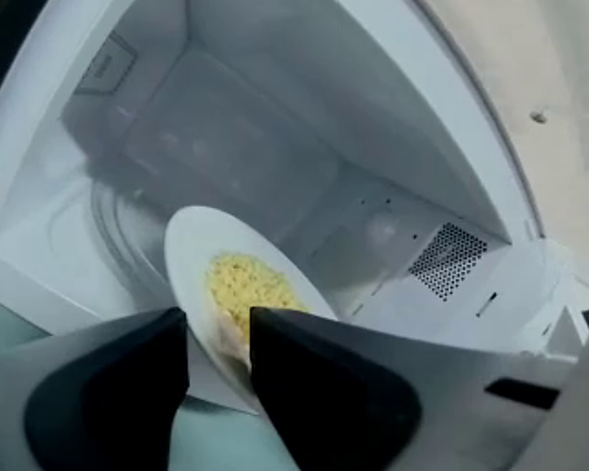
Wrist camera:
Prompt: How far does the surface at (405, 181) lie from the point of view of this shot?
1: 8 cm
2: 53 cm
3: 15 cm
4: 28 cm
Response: 4

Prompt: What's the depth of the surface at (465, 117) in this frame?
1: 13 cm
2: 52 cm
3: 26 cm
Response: 1

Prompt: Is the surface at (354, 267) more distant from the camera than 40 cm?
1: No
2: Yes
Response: 1

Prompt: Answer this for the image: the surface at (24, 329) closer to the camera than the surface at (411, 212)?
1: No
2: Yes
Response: 2

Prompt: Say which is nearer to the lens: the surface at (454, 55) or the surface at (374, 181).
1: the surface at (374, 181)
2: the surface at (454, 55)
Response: 2

